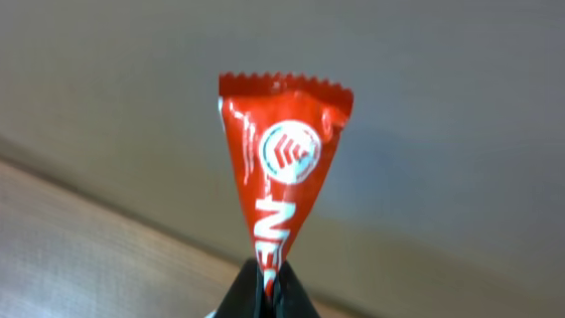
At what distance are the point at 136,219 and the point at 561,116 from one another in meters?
0.334

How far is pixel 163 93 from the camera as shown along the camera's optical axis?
18.3cm

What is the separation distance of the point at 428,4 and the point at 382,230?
130 millimetres

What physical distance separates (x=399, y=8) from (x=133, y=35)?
126mm

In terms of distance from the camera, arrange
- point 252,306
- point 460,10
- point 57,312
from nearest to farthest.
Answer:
point 252,306
point 460,10
point 57,312

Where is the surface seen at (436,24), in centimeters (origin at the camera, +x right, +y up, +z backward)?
(5.2, 4.5, -11.1)

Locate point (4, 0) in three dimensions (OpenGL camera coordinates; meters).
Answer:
(-0.161, 0.092, -0.179)

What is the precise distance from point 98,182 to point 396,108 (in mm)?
286

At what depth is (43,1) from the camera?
16.8cm

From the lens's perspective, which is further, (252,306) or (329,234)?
(329,234)

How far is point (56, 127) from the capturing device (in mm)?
261

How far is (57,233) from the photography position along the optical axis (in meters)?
0.309

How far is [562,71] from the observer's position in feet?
0.353

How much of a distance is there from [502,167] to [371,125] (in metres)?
0.055

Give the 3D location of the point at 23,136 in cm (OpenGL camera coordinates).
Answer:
(-24.8, 2.2, -29.9)

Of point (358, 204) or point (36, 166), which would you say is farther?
point (36, 166)

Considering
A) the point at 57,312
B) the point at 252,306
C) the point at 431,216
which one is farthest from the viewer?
the point at 57,312

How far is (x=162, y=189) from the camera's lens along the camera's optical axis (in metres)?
0.267

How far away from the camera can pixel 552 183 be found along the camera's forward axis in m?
0.135

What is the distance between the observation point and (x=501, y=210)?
153 millimetres

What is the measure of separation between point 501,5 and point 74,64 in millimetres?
219

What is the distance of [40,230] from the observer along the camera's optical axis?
12.20 inches

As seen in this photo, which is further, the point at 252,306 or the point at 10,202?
the point at 10,202
